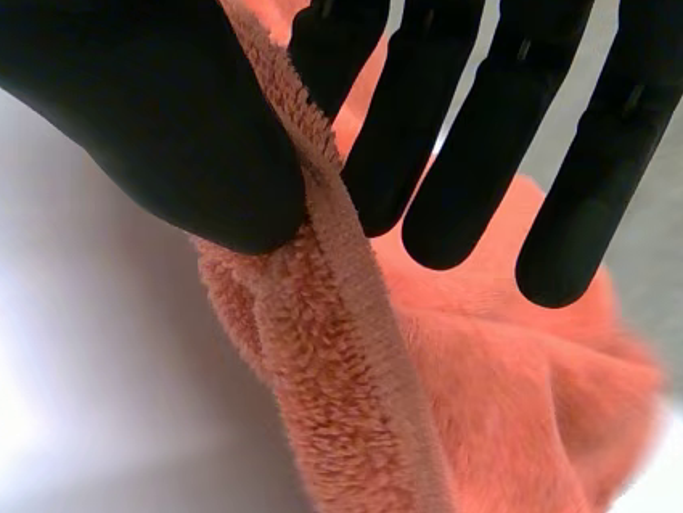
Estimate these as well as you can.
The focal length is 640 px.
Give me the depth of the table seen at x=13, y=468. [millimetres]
207
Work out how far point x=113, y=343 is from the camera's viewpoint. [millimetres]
259
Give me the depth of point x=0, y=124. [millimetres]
315
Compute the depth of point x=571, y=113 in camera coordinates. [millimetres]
696
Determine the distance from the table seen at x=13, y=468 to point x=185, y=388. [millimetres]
71
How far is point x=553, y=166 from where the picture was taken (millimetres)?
710
